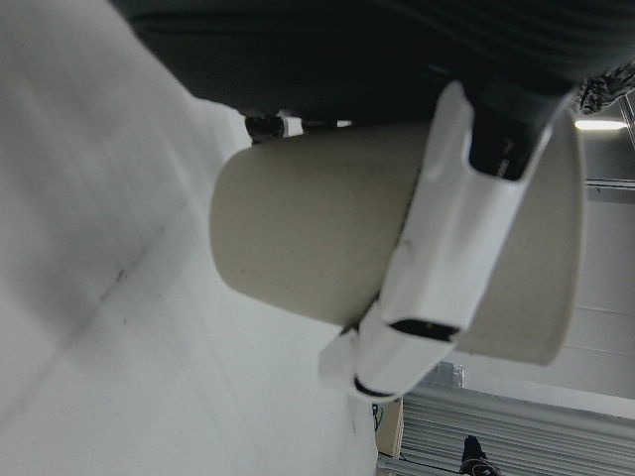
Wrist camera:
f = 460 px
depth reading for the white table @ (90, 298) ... 209 mm
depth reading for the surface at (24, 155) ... 171 mm
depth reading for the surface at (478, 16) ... 58 mm
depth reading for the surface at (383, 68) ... 79 mm
